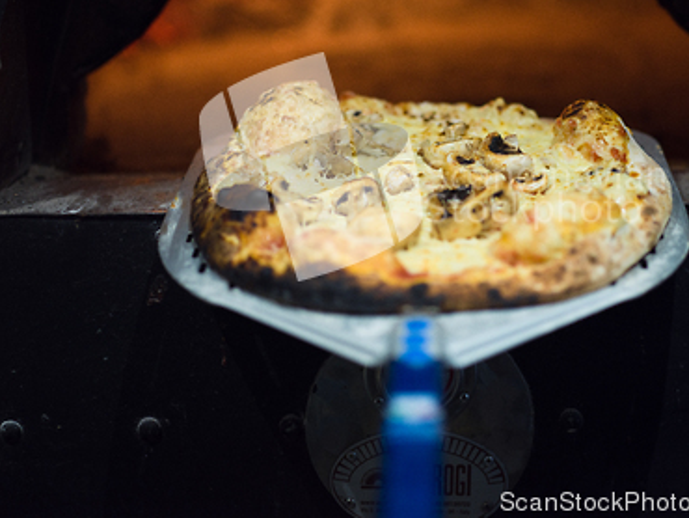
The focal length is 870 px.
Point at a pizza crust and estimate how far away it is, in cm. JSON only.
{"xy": [434, 258], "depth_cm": 55.1}
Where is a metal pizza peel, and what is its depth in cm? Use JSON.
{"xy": [449, 327], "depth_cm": 51.5}
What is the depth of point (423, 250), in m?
0.558
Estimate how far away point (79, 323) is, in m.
0.665
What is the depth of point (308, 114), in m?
0.638
